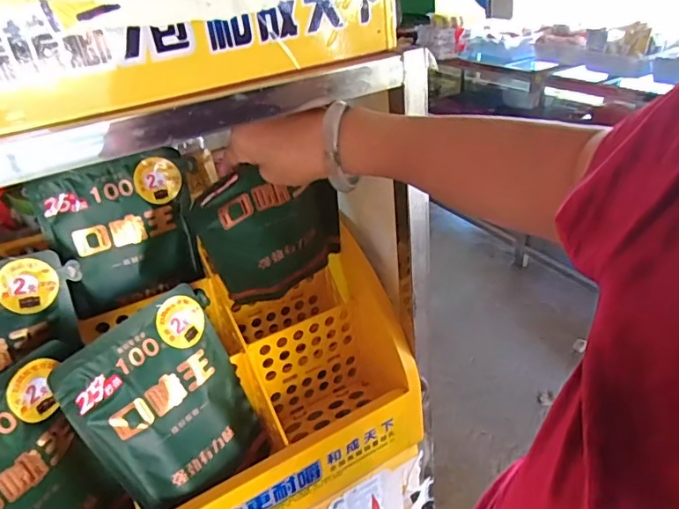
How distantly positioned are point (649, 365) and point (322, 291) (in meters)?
0.572

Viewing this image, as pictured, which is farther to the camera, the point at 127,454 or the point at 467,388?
the point at 467,388

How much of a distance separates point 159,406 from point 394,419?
26.6 centimetres

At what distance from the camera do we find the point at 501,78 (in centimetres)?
217.0

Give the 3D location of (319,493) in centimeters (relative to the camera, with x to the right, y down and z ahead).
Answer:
(-2.3, 27.4, 57.7)

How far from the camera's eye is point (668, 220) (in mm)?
175

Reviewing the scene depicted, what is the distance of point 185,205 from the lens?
629mm

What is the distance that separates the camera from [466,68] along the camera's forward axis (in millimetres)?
2219

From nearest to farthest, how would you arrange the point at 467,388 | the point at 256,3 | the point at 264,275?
the point at 256,3 < the point at 264,275 < the point at 467,388

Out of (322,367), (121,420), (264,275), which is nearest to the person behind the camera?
(121,420)

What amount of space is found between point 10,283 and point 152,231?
153mm

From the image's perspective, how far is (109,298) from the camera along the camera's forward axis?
1.961 feet

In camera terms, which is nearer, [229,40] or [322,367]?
[229,40]

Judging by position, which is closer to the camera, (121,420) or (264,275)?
(121,420)

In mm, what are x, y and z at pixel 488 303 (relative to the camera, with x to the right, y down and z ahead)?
(557, 183, 1867)

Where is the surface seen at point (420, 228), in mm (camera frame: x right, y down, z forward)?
(82, -26, 503)

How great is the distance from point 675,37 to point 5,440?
6.356 feet

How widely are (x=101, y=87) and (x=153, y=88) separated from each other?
0.105 feet

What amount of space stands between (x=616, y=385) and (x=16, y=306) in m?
0.540

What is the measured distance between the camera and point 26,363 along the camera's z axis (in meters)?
0.450

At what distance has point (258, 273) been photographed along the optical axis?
0.556 meters

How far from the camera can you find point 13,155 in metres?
0.320

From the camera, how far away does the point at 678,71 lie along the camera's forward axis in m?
1.583
